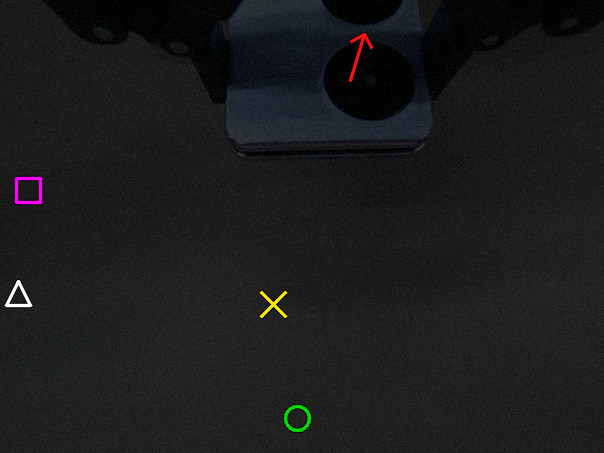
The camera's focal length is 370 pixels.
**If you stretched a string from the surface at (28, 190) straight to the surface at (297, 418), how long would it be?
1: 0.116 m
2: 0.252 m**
2

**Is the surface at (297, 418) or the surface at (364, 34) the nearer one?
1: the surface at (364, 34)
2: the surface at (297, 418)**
1

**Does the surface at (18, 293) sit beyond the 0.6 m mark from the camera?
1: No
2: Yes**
1

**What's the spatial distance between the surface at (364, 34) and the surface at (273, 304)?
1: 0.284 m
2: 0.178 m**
2

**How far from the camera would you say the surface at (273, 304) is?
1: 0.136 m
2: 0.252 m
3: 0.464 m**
2

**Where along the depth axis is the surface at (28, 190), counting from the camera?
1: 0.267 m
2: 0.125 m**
1

